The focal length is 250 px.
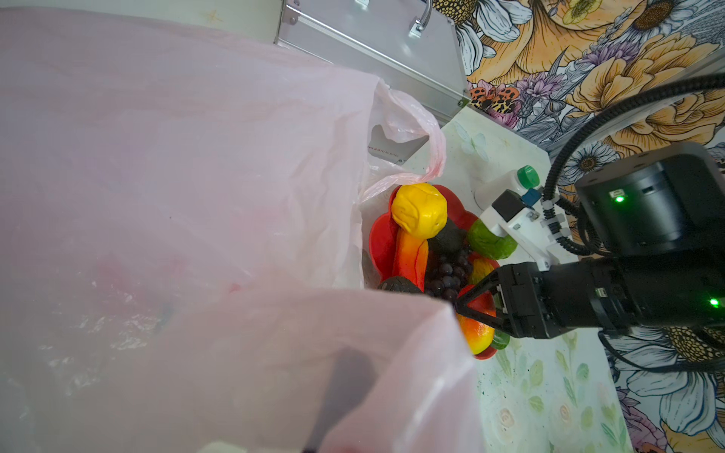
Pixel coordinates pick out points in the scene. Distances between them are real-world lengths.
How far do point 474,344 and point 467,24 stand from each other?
574mm

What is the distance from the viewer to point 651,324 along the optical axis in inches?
8.05

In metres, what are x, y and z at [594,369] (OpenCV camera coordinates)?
(0.512, 0.300, 0.541)

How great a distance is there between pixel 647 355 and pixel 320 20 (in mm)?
899

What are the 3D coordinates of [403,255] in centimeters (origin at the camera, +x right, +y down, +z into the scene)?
(7.0, 4.8, 36.7)

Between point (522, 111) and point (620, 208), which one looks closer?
point (620, 208)

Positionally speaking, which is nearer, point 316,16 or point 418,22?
point 316,16

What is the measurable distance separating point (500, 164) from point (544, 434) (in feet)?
1.67

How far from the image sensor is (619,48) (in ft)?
1.82

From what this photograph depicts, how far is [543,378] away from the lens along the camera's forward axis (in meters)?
0.46

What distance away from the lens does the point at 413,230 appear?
35.8 centimetres

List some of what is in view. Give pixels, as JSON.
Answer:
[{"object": "green-capped bottle", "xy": [506, 184]}]

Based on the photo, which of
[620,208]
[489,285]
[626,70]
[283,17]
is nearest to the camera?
[620,208]

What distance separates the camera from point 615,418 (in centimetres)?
51.8

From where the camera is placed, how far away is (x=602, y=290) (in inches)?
8.74

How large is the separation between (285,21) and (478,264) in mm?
401

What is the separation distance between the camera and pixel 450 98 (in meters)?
0.33

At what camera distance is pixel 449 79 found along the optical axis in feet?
1.09
